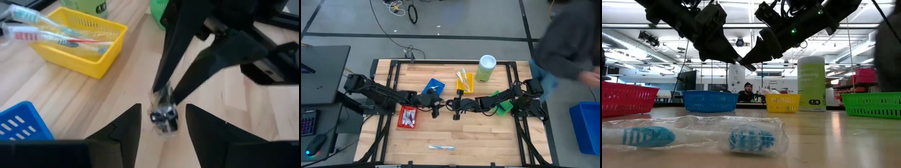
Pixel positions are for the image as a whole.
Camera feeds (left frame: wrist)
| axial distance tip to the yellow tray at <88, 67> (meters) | 0.144 |
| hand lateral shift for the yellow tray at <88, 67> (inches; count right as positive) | -4.4 |
